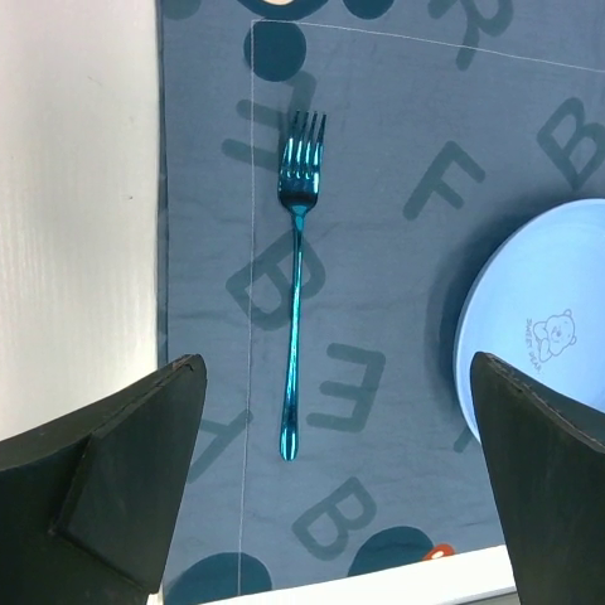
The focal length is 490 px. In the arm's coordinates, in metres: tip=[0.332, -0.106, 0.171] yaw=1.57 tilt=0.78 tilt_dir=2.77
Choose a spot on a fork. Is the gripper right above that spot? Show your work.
Fork: at (299, 170)
Where the gripper would land: (251, 298)
Error right in the picture ≈ 0.029 m
Error up in the picture ≈ 0.073 m
Picture right, in the arm's axes = (cos(yaw), sin(yaw)) = (cos(1.57), sin(1.57)) = (0.001, 1.000)
Picture up, in the arm's axes = (-sin(yaw), cos(yaw)) = (-1.000, 0.001)
Move = error right × picture right + error up × picture up = 0.029 × (0.001, 1.000) + 0.073 × (-1.000, 0.001) = (-0.073, 0.029) m
Goal = tip + move = (0.332, -0.106) + (-0.073, 0.029) = (0.259, -0.077) m
Length of the move = √((-0.073)² + 0.029²) = 0.079 m
Lined up (within 0.02 m)? 0.079 ≥ 0.02, so no
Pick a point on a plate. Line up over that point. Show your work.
Plate: at (576, 301)
Where the gripper would land: (251, 298)
Error right in the picture ≈ 0.240 m
Error up in the picture ≈ -0.015 m
Picture right, in the arm's axes = (cos(yaw), sin(yaw)) = (cos(1.57), sin(1.57)) = (0.001, 1.000)
Picture up, in the arm's axes = (-sin(yaw), cos(yaw)) = (-1.000, 0.001)
Move = error right × picture right + error up × picture up = 0.240 × (0.001, 1.000) + (-0.015) × (-1.000, 0.001) = (0.015, 0.240) m
Goal = tip + move = (0.332, -0.106) + (0.015, 0.240) = (0.347, 0.134) m
Length of the move = √(0.015² + 0.240²) = 0.240 m
Lined up before the move (within 0.02 m)? 0.240 ≥ 0.02, so no
